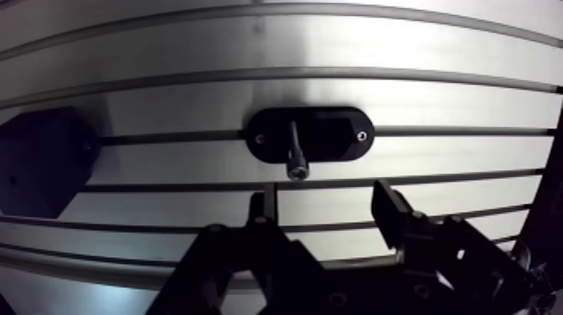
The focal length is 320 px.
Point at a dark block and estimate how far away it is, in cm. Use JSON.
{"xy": [42, 159], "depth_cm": 20.5}
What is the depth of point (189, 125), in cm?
25.9
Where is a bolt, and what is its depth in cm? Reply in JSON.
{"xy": [296, 151], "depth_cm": 22.5}
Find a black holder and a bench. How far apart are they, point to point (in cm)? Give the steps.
Black holder: pixel (339, 135), depth ≈ 25.2 cm
Bench: pixel (418, 51), depth ≈ 22.9 cm
Offset across the image ≈ 9.4 cm
Depth offset = 25.2 − 22.9 = 2.3 cm
Total distance = √(offset across the image² + depth offset²) = √(9.4² + 2.3²) = 9.7 cm
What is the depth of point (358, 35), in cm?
22.6
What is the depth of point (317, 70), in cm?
24.5
